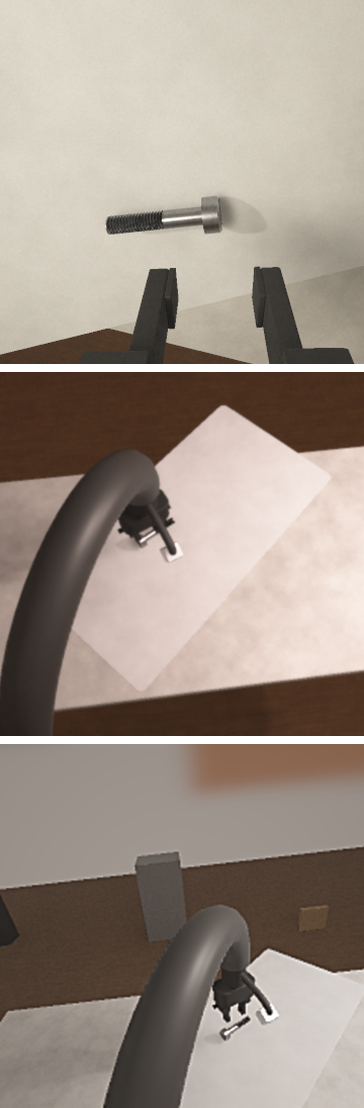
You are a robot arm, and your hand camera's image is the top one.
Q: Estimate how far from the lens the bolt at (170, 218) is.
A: about 24 cm
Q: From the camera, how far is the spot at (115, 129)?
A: about 23 cm
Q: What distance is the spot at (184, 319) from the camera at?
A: about 33 cm
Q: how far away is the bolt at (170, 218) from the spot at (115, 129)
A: about 8 cm
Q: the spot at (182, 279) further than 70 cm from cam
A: nope
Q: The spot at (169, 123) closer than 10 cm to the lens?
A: nope
